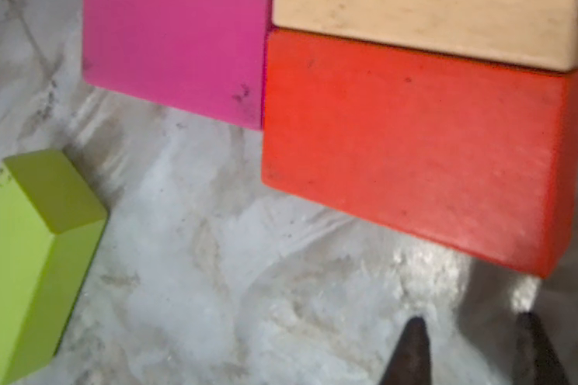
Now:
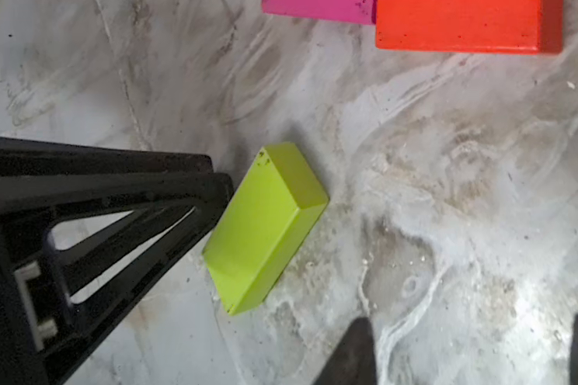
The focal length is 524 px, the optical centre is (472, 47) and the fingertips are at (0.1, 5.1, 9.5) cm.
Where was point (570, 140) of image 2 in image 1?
out of view
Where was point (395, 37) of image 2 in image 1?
[293, 181]
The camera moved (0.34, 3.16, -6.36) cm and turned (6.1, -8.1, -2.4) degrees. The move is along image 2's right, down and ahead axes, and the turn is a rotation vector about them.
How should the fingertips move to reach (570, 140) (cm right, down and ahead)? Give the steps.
Match in image 1: out of view, so can't triangulate
Depth by eye ≈ 14.6 cm
Right of the camera ≈ 2.7 cm
Down from the camera ≈ 2.4 cm
From the fingertips = (right, down, depth) - fingertips = (2.7, 2.4, 14.6) - (0.1, 5.1, 9.5) = (2.6, -2.7, 5.1) cm
Would closing now pinch that exact spot? no
